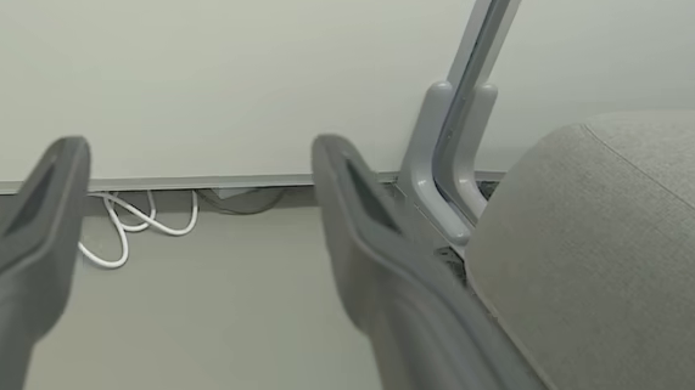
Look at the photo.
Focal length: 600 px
camera depth of the spot at (156, 163) ... 792 mm
camera depth of the spot at (269, 197) ... 956 mm
camera depth of the spot at (240, 154) ... 842 mm
camera depth of the spot at (577, 205) ... 615 mm
camera depth of the spot at (290, 38) ... 758 mm
camera depth of the spot at (500, 61) ... 935 mm
the spot at (269, 197) / the spot at (577, 205) distance ... 476 mm
